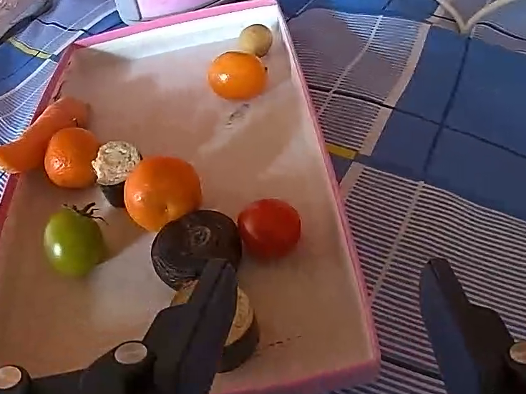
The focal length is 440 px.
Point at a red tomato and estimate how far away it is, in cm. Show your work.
Pixel: (266, 224)
Opposite edges: (240, 236), (300, 220)
Size in pixels = sqrt((300 - 240)^2 + (236 - 220)^2) = 62 px
Physical size: about 2.8 cm
Depth = focal length * physical size / size in pixels = 440 * 2.8 / 62 = 19.9 cm
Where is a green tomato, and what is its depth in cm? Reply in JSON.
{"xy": [71, 239], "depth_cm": 18.5}
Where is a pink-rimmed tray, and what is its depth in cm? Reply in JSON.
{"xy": [40, 320], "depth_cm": 17.7}
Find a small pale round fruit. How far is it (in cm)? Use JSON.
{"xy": [255, 39], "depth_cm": 31.8}
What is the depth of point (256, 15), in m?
0.34
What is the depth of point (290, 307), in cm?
18.7
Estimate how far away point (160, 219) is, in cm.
20.3
